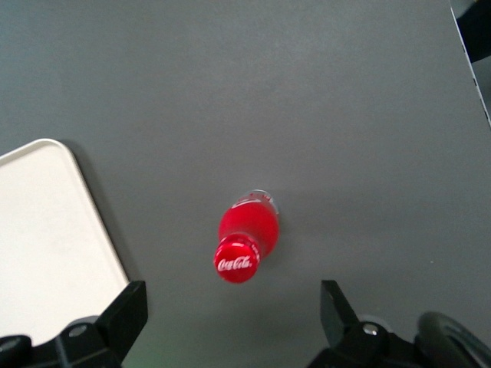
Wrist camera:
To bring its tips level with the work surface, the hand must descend 204 mm.
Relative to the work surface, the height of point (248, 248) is 180 mm.
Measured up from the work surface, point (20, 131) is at 0 mm.
